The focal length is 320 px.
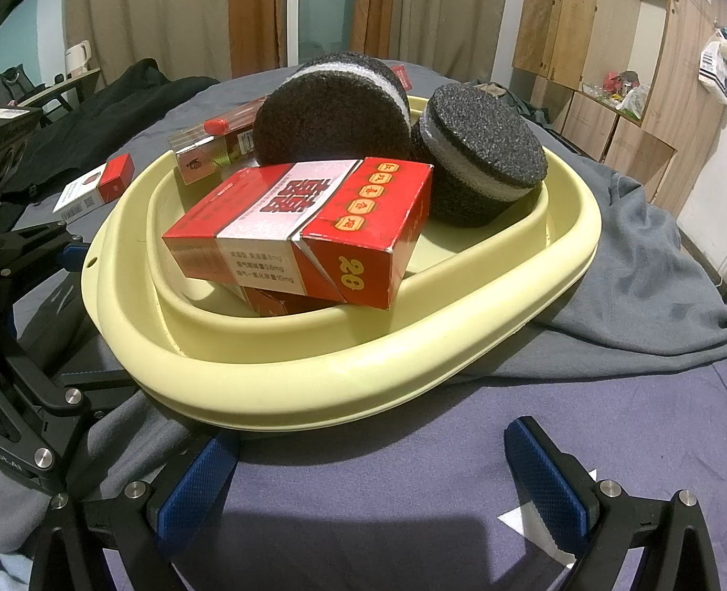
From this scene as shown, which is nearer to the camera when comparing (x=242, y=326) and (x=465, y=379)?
(x=242, y=326)

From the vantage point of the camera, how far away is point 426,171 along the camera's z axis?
92mm

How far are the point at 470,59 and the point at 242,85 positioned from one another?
1.686 metres

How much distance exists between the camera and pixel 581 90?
1.216m

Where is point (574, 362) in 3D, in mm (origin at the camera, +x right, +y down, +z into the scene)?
(93, 27, 117)

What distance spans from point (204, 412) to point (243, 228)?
0.162 ft

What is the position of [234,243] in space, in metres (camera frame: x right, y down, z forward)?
(-0.035, -0.015, 0.082)

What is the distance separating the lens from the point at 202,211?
9.6 centimetres

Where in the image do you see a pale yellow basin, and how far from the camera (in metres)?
(317,384), 0.067 metres

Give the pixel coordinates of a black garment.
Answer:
[123,101]

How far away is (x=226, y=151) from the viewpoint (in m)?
0.145

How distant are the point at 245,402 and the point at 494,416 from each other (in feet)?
0.301

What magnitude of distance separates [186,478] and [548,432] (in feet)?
0.415

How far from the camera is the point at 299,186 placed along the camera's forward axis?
0.306 feet

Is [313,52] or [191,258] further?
[313,52]

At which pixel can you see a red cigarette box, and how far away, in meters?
(307,227), 0.077 meters

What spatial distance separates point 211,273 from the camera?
0.094m

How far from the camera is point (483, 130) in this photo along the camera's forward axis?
0.116 meters

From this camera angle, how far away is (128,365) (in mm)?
73

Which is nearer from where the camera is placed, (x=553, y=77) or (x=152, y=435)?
(x=152, y=435)
